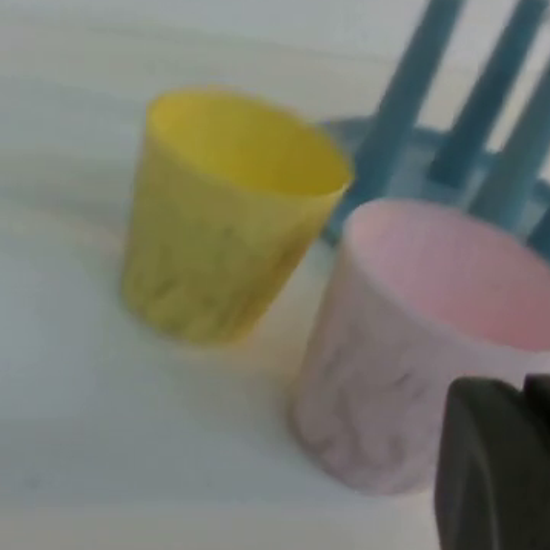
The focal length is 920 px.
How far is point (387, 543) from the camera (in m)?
0.314
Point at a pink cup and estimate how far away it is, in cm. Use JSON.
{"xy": [437, 298], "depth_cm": 33.4}
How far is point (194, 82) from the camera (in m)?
0.572
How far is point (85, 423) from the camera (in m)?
0.316
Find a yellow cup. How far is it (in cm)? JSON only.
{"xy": [197, 209], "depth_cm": 31.8}
